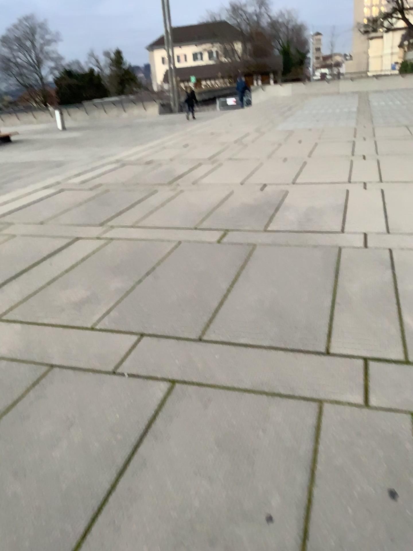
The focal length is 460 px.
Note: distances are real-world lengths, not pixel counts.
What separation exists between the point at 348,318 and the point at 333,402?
2.71 feet

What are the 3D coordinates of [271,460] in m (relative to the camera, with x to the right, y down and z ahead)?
(0.27, 0.78, 1.86)

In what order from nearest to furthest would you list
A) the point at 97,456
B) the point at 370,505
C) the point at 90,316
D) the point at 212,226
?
the point at 370,505
the point at 97,456
the point at 90,316
the point at 212,226

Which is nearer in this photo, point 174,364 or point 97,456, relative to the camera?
point 97,456

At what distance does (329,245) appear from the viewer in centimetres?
413

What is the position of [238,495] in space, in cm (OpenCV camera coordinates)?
(12, 85, 172)

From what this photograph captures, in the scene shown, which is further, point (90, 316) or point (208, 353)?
point (90, 316)

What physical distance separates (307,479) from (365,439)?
1.13ft

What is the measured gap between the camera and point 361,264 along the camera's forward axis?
144 inches

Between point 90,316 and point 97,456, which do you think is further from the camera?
point 90,316

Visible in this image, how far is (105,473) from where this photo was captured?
1867 mm

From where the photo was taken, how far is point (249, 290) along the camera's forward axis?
338 cm

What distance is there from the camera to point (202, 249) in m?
4.27

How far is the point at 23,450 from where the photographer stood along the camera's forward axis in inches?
79.9

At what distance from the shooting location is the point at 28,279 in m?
3.91

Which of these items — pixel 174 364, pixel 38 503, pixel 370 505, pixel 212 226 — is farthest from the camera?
pixel 212 226

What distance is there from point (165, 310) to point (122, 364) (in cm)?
66

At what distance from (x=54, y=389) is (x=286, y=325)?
1.41 meters

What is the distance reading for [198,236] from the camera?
15.1ft

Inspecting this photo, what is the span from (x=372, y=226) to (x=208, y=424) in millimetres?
3142

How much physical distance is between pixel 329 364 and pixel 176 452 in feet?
3.19

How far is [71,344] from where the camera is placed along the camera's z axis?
285 cm

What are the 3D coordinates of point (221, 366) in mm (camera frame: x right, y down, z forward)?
(88, 532, 2518)
